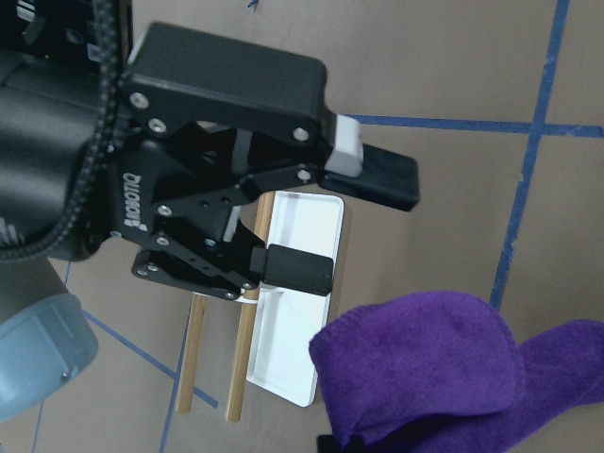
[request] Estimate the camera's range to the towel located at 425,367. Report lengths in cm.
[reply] 19.9cm.
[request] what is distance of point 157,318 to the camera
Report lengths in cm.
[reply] 69.7cm.
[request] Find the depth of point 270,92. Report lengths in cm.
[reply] 14.0cm.
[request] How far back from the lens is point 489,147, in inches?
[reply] 16.0in.
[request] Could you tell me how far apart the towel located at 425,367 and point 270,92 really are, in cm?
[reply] 13.9cm.
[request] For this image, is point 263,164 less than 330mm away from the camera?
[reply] Yes.
